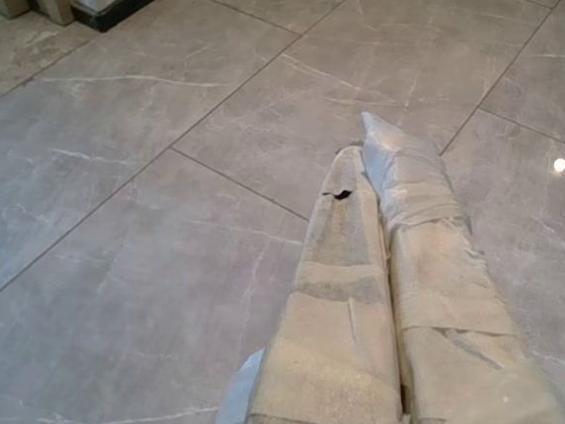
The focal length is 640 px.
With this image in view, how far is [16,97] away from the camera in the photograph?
49.02 inches

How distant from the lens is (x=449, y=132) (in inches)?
44.68

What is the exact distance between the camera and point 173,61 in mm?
1301

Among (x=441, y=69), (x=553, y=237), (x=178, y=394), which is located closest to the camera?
(x=178, y=394)

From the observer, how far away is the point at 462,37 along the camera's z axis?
1323 mm

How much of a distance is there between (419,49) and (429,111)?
0.193m

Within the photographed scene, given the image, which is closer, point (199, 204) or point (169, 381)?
point (169, 381)

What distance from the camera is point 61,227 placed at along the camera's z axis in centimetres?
102.7

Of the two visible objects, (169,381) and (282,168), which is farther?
(282,168)

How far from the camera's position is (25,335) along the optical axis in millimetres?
904

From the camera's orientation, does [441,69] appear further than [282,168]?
Yes

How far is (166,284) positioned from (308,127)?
0.400 metres

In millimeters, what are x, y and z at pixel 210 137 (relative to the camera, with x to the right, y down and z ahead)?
(-129, -134, 1149)

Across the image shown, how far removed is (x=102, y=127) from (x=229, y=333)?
1.656ft

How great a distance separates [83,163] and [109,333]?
13.88 inches

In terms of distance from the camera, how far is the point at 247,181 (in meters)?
1.076

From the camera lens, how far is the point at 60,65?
1.306 metres

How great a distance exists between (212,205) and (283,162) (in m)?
0.150

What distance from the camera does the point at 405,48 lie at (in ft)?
4.276

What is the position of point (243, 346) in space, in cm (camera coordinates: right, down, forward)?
(-5.3, 18.4, 87.8)

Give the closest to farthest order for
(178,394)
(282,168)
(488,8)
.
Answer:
(178,394), (282,168), (488,8)

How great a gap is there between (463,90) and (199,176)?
53.5 centimetres

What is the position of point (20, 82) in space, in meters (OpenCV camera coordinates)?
(-0.518, -0.256, 1.272)
